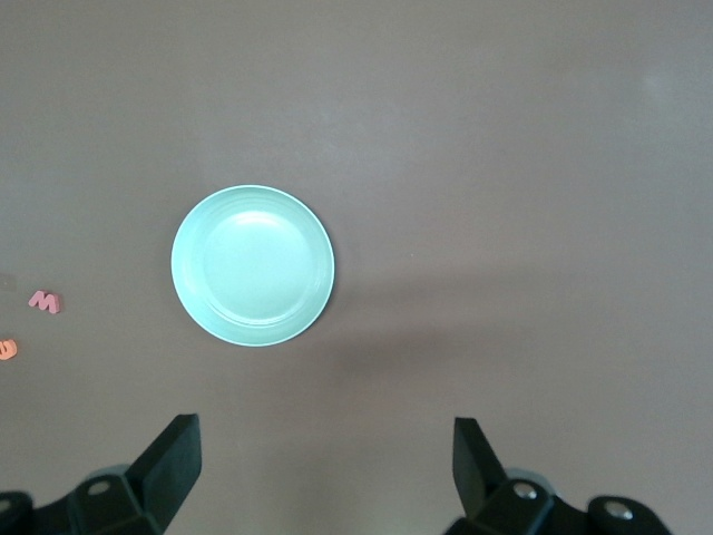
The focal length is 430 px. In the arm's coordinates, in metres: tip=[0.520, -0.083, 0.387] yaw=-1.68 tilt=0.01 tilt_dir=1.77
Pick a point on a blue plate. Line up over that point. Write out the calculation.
Blue plate: at (251, 256)
Spot straight below the gripper: (351, 279)
Offset right in the picture ~ -0.126 m
Offset up in the picture ~ 0.030 m
Picture right, in the arm's axes = (cos(yaw), sin(yaw)) = (cos(-1.68), sin(-1.68)) = (-0.109, -0.994)
Picture up, in the arm's axes = (-sin(yaw), cos(yaw)) = (0.994, -0.109)
Move = offset right * picture right + offset up * picture up = -0.126 * (-0.109, -0.994) + 0.030 * (0.994, -0.109) = (0.044, 0.122) m
Target = tip + move = (0.520, -0.083) + (0.044, 0.122) = (0.564, 0.039) m
Length of the move = sqrt(0.044**2 + 0.122**2) = 0.130 m
Lined up before the move (within 0.02 m)? 0.130 >= 0.02, so no
